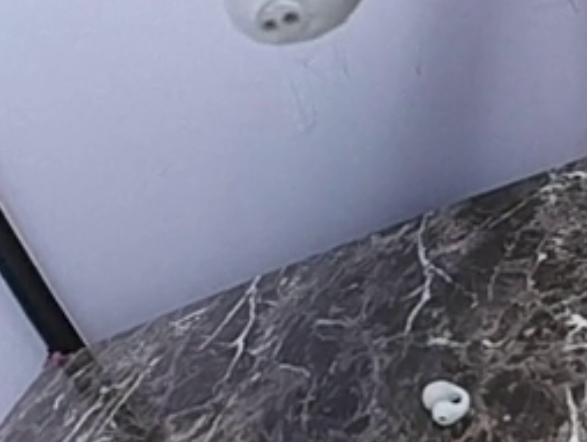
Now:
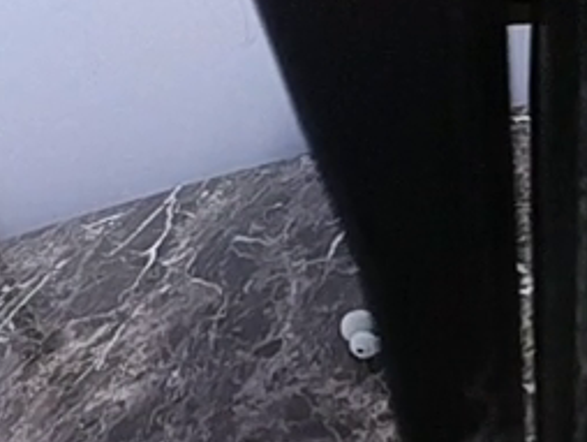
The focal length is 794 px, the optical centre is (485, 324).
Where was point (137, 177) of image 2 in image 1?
[217, 269]
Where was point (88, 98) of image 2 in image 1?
[161, 200]
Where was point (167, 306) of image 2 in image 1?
[259, 393]
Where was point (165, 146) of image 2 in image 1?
[240, 239]
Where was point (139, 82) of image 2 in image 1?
[208, 180]
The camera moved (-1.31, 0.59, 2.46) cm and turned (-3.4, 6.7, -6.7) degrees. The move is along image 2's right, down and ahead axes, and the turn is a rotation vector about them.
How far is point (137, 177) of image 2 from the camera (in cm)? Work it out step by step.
In image 1: (217, 269)
Lens distortion: too large to triangulate
Estimated depth: about 74.3 cm
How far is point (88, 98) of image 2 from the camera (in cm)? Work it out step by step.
In image 1: (161, 200)
Lens distortion: too large to triangulate
Estimated depth: about 69.6 cm
